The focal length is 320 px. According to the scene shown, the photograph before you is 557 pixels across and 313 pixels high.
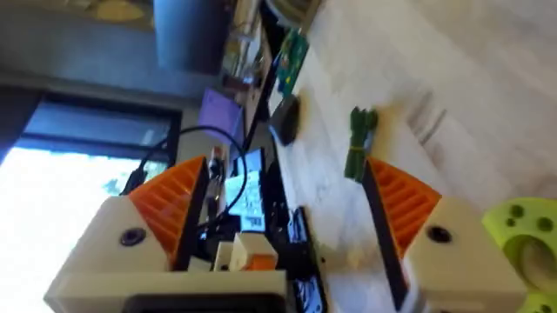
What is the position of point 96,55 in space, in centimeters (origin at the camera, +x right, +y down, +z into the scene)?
(-176.0, -91.4, 300.6)

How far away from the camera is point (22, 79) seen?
303.1cm

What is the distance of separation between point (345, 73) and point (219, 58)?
150.7 cm

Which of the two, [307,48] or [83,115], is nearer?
[307,48]

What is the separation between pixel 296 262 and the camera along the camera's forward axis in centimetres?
54.7

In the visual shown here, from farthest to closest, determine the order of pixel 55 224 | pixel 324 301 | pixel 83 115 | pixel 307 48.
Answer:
1. pixel 83 115
2. pixel 55 224
3. pixel 307 48
4. pixel 324 301

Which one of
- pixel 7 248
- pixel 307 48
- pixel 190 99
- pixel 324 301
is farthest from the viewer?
pixel 190 99

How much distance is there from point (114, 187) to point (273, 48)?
2.140 meters

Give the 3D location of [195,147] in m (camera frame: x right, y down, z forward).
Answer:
(-0.893, -0.044, 3.273)

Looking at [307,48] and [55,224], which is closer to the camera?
[307,48]

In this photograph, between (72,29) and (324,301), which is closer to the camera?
(324,301)

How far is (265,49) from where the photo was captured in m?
1.618

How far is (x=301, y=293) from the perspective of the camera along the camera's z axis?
560mm

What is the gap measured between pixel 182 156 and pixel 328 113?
111.00 inches

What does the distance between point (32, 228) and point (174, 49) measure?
189.3 centimetres

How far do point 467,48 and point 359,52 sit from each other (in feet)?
0.692

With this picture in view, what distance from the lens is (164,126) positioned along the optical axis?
3.369 metres

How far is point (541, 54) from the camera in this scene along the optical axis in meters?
0.234

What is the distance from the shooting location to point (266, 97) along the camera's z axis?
5.032 feet

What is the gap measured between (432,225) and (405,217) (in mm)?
14

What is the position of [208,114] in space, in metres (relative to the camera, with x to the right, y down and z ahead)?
(-0.471, -0.238, 2.031)

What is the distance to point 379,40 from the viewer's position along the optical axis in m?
0.443

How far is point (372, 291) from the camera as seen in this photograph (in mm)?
396
